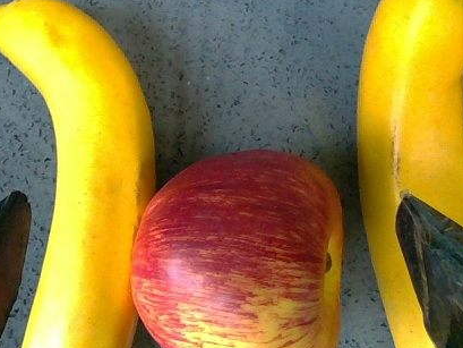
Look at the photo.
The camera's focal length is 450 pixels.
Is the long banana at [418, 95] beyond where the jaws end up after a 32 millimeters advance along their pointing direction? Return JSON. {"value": true}
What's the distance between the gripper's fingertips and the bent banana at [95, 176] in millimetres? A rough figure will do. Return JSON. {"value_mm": 71}
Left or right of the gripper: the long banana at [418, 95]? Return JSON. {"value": "right"}
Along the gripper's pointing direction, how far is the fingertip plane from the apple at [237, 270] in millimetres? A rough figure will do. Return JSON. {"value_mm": 6}
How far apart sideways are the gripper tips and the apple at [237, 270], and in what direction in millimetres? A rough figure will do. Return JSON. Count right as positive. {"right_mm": 10}
